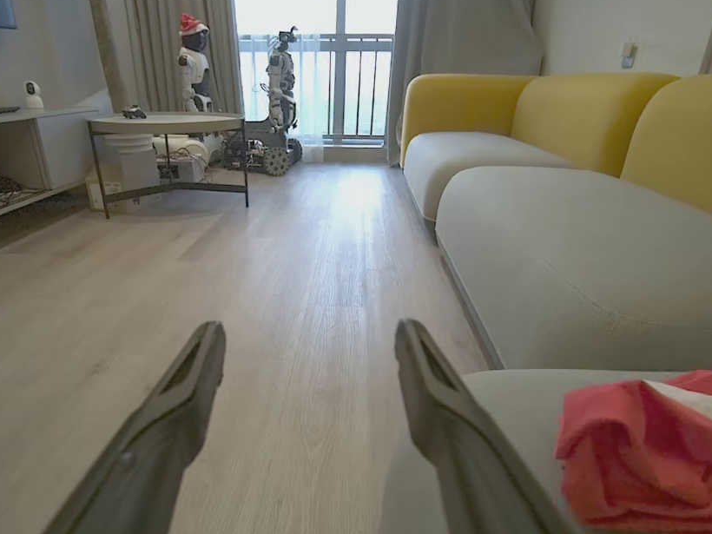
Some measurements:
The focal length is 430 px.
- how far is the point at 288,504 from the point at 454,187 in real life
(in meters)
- 1.106 meters
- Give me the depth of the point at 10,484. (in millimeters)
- 673 millimeters
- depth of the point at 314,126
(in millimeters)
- 3675 millimeters
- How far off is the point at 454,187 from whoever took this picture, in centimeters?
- 147.6 centimeters
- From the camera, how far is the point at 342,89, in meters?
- 3.621 meters
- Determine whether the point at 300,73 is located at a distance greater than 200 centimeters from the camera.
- yep
